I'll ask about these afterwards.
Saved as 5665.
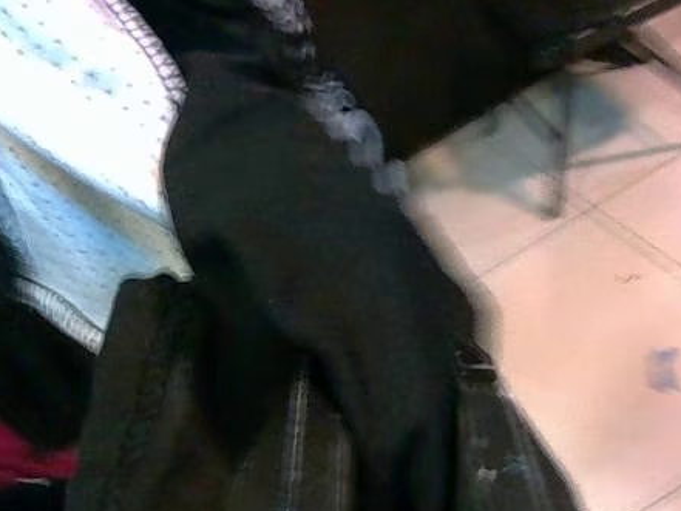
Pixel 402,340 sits 8.0 centimeters from the camera.
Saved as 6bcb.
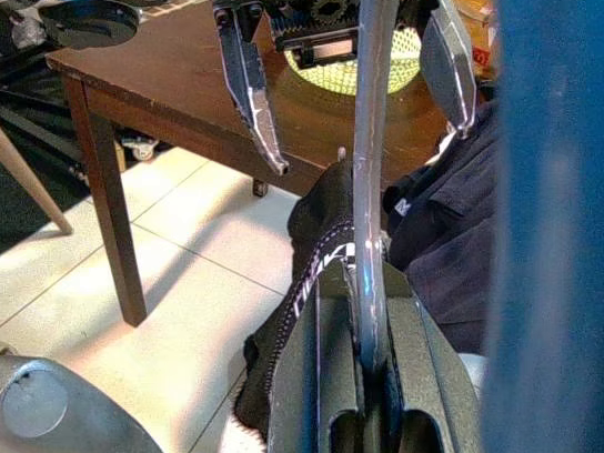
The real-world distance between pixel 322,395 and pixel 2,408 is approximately 33.3 centimeters.
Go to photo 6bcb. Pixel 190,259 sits 129.6 centimeters from the camera.
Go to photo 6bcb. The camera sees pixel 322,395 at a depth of 6.7 centimeters.
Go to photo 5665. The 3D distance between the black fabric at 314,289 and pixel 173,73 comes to 6.0 centimeters.
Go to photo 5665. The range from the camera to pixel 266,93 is 12.0 centimeters.
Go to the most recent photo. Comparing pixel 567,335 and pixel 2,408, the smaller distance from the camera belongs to pixel 567,335.
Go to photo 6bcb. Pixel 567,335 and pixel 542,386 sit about 1.1 centimeters from each other.
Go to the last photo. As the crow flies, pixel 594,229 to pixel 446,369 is 3.6 centimeters.
